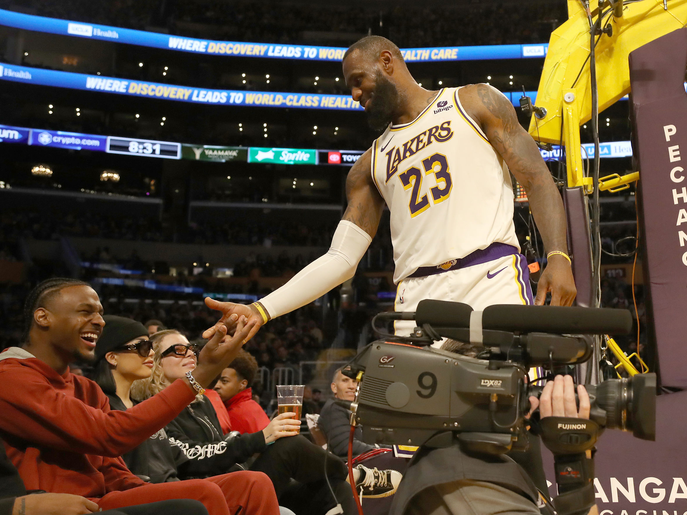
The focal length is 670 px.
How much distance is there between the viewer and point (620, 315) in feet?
4.49

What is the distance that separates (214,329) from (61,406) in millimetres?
618

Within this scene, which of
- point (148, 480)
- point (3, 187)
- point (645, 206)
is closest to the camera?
point (148, 480)

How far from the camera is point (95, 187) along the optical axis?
2358 cm

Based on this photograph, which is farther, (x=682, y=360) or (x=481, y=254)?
(x=682, y=360)

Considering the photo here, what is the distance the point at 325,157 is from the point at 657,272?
18.7 meters

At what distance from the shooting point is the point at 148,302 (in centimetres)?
1732

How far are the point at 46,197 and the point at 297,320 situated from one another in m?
10.7

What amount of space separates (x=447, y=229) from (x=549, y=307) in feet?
3.06

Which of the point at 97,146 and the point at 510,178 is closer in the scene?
the point at 510,178

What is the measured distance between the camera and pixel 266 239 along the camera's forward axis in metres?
21.9

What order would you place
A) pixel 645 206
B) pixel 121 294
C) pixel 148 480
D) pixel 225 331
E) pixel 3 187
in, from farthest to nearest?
1. pixel 3 187
2. pixel 121 294
3. pixel 645 206
4. pixel 148 480
5. pixel 225 331

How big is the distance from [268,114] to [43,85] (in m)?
7.64

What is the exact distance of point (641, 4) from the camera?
184 inches

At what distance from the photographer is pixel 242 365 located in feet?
16.6

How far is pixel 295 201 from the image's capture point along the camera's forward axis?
81.7 feet

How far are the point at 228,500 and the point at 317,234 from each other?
1990cm

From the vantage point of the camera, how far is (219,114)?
24307 millimetres

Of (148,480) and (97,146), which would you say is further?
(97,146)

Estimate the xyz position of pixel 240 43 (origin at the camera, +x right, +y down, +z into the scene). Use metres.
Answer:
(-3.41, -7.04, 22.03)

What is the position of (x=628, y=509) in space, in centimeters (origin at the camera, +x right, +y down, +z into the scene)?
(137, 121, 327)

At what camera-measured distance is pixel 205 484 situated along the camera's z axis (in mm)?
2508

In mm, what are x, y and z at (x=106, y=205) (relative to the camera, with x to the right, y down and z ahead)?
(-8304, -1825, 23357)
